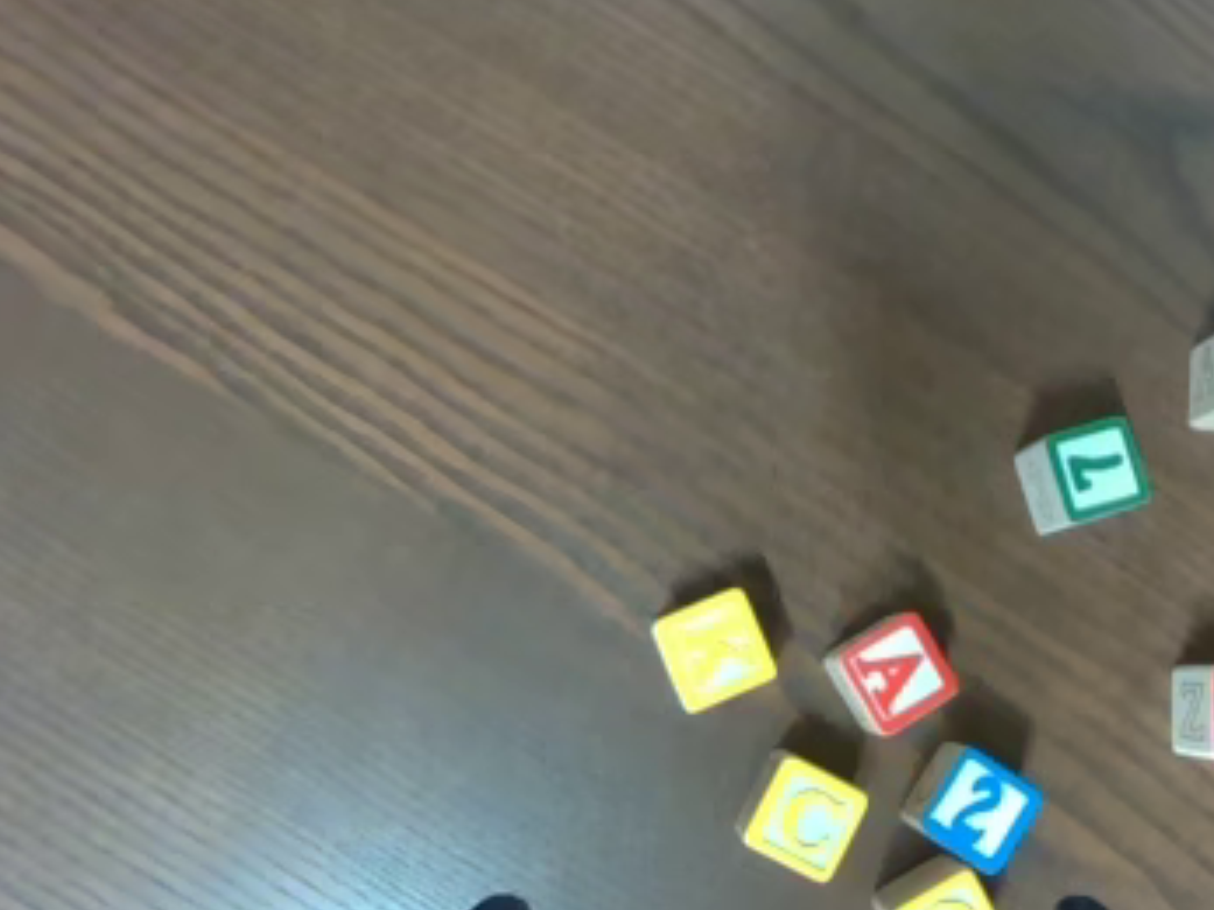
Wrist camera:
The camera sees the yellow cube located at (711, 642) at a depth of 34.8 cm.
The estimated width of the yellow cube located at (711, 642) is 3.0 cm.
